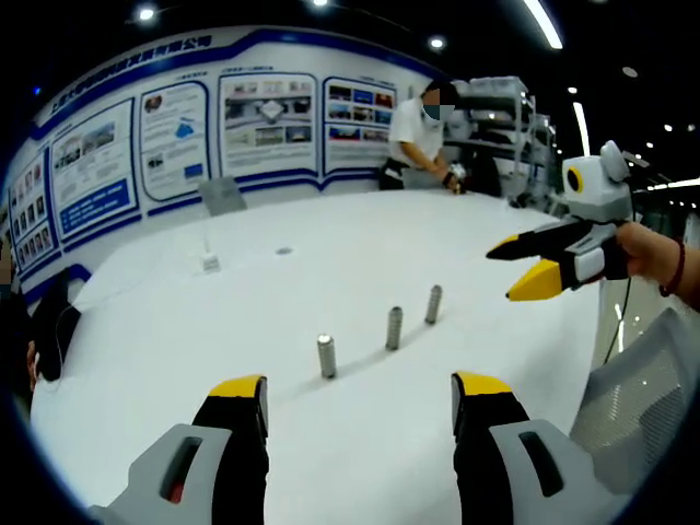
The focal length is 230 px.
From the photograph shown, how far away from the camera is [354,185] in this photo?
8.197 ft

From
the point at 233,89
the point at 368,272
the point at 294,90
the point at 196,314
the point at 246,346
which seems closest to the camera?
the point at 246,346

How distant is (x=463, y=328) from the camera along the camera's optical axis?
0.290 m

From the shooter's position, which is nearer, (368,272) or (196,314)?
(196,314)

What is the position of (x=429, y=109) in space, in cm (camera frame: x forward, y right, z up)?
(117.9, 47.4, 101.1)

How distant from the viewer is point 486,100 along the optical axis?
1.678 metres

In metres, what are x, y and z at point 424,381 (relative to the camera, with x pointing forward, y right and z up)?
(0.220, 0.075, -0.121)

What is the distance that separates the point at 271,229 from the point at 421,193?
100.8 cm

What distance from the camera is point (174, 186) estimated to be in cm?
148.5

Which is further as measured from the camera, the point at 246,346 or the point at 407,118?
the point at 407,118

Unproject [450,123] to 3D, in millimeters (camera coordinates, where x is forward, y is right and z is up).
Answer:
(2150, 1103, 1683)

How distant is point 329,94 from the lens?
1860mm

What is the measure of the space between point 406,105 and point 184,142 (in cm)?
180.1

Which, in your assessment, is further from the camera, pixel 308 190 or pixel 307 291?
pixel 308 190

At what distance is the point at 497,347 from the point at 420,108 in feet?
4.983

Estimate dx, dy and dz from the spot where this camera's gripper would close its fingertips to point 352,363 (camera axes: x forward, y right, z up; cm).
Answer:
(13.0, -0.6, -4.9)

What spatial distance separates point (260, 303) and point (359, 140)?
2419mm

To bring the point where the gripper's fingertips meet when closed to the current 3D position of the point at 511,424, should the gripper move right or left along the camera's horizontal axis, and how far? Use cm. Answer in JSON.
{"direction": "right", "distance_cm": 5.2}

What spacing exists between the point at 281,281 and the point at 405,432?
12.56 inches

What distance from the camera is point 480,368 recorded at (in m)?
0.226

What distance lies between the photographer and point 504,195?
187.1 centimetres

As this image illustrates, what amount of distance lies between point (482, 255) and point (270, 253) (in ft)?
1.680

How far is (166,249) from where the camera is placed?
556 mm

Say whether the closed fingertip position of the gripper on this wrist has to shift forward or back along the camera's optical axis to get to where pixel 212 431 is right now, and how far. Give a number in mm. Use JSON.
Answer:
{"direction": "back", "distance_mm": 64}

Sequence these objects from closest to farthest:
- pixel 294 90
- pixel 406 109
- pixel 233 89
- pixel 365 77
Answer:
pixel 406 109, pixel 233 89, pixel 294 90, pixel 365 77

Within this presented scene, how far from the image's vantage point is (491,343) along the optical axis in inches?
10.18

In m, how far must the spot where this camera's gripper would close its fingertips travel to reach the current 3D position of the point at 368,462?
0.106
